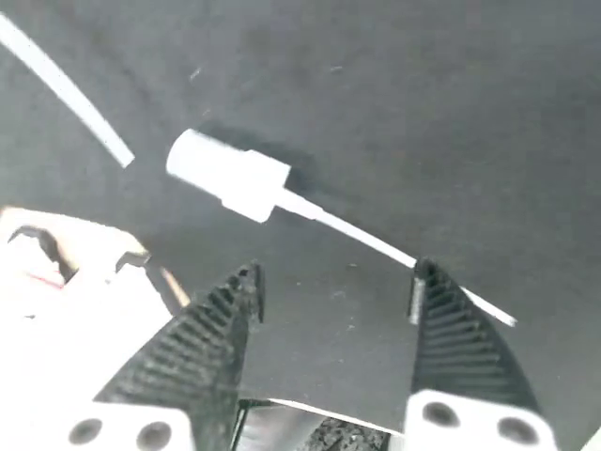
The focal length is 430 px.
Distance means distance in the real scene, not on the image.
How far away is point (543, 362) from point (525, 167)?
0.096 metres

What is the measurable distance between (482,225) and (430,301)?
71 mm

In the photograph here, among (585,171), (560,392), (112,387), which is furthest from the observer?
(560,392)

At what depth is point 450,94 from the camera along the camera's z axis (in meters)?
0.142

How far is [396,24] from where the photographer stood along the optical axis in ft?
0.440

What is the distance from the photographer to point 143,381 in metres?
0.086

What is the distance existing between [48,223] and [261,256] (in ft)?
0.337

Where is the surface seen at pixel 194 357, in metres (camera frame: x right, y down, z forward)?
(-0.022, 0.030, 0.093)

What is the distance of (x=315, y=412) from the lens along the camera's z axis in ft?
0.770

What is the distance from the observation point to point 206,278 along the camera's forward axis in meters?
0.200

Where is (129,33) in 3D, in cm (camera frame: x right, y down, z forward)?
(-5.8, -6.6, 15.1)

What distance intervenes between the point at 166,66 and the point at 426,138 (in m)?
0.097

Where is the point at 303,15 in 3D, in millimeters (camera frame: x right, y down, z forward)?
(3, -66, 137)

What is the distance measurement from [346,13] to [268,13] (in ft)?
0.084

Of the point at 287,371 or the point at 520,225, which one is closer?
the point at 520,225

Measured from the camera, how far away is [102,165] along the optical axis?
0.180m

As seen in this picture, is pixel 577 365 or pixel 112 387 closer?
pixel 112 387

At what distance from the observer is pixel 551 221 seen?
0.158m

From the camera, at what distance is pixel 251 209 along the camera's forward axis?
174 millimetres

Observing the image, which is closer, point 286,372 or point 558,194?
point 558,194

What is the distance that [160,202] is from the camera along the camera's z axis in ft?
0.605

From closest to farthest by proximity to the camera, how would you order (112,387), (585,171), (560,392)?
(112,387) < (585,171) < (560,392)

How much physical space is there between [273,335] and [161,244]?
0.071m
